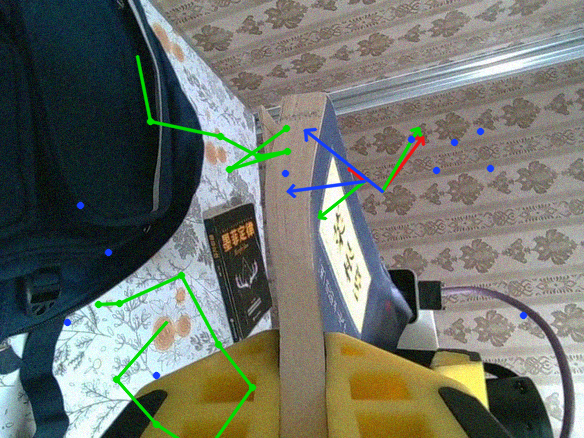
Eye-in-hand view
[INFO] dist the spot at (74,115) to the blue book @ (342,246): 20.1 centimetres
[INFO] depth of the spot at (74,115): 22.6 centimetres
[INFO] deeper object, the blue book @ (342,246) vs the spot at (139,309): the spot at (139,309)
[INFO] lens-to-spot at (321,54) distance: 69.7 centimetres
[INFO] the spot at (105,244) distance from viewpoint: 27.1 centimetres
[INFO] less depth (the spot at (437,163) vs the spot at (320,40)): the spot at (320,40)
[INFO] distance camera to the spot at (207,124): 60.3 centimetres
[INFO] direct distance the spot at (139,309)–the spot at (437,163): 65.4 centimetres
